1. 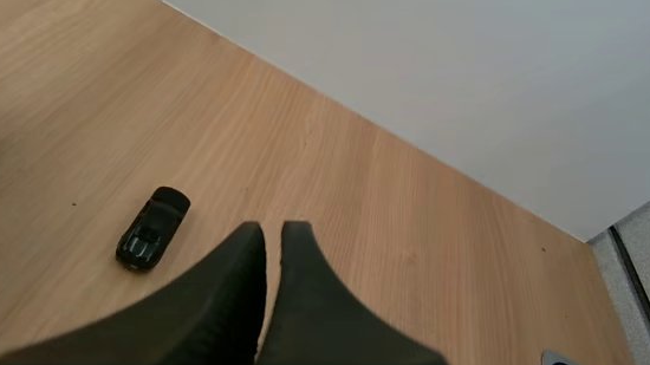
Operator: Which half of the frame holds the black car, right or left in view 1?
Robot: left
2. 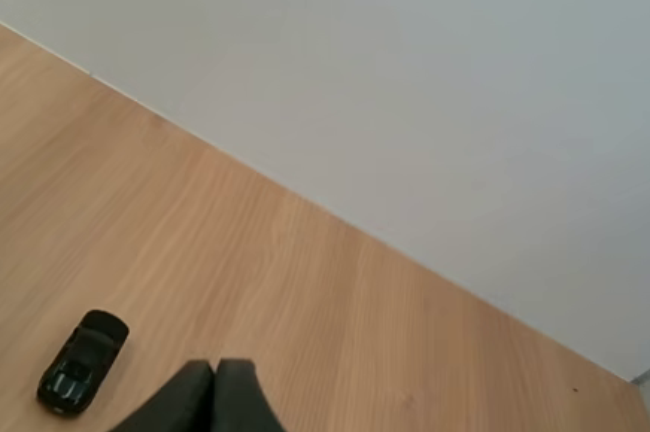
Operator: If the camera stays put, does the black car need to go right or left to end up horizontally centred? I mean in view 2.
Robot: right
